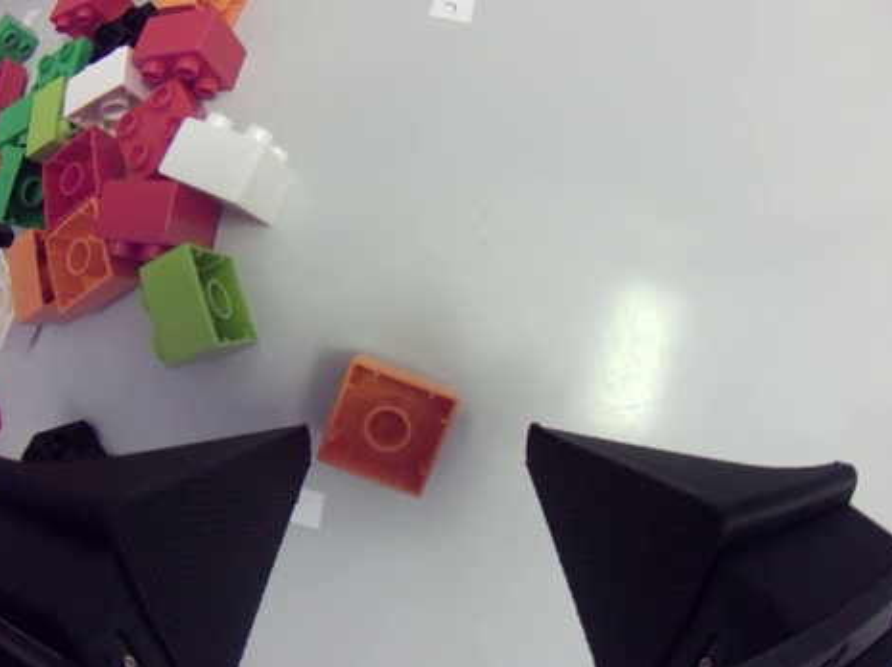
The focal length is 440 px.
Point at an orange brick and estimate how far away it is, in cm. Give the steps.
Pixel: (388, 422)
Edge pixels: (333, 404), (439, 445)
Apparent size = √((439 - 333)² + (445 - 404)²) = 114 px
Actual size ≈ 3.2 cm
Distance from the camera = focal length · actual size / apparent size = 440 · 3.2 / 114 = 12.4 cm
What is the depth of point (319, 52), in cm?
13.8
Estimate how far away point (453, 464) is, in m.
0.139
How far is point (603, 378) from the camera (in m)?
0.139
